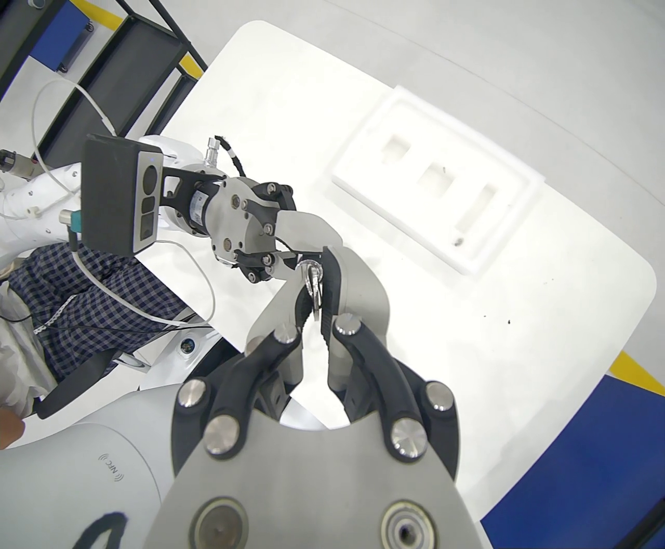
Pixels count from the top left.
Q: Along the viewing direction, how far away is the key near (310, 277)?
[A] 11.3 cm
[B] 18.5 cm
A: [A] 11.3 cm
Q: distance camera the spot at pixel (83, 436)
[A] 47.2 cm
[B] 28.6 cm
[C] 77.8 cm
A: [B] 28.6 cm
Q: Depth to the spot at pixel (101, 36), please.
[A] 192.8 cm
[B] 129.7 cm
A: [B] 129.7 cm
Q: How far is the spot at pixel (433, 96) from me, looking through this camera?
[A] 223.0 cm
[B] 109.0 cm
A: [B] 109.0 cm
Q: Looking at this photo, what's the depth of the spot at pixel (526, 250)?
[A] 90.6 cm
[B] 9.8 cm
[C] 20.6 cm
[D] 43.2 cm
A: [D] 43.2 cm
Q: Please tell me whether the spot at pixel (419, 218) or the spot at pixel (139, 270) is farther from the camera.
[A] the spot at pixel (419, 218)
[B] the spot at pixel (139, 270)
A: [B] the spot at pixel (139, 270)
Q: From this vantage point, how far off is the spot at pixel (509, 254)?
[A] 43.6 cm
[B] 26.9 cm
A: [A] 43.6 cm
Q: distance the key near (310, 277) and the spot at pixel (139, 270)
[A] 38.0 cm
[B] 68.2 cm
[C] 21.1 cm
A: [B] 68.2 cm
